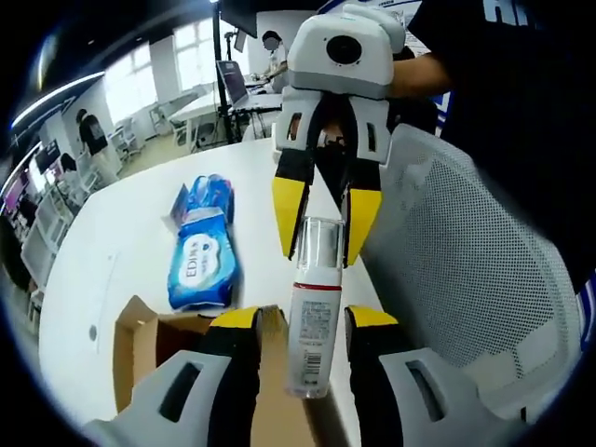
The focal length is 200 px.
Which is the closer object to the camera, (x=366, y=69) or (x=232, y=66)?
(x=366, y=69)

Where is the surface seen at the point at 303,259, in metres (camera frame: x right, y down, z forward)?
(-0.001, 0.022, 0.110)

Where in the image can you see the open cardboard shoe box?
(140, 345)

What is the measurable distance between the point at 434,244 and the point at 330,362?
21.2 centimetres

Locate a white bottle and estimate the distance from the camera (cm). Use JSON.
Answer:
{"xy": [312, 326], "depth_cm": 9.7}

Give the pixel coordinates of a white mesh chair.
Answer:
(466, 279)

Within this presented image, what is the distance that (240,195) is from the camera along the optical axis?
45.5 cm

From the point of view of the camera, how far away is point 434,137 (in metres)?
0.217

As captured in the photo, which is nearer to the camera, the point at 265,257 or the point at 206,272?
the point at 206,272

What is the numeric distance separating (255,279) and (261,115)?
5.631 feet

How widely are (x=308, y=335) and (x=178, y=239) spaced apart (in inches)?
12.90

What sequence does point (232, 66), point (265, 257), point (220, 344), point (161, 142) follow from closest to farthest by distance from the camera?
point (220, 344) → point (265, 257) → point (232, 66) → point (161, 142)

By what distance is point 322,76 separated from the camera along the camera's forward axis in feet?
0.366

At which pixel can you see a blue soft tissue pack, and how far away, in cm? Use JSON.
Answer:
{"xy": [203, 251], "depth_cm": 30.1}

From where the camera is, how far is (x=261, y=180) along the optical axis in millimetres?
495

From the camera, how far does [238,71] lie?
77.7 cm

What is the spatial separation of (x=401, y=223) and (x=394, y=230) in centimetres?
1.8

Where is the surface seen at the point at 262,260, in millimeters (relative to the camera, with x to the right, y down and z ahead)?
(-73, 67, 327)

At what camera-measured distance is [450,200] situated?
0.662ft

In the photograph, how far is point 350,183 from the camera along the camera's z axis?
119mm

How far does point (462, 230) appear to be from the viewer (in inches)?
7.31
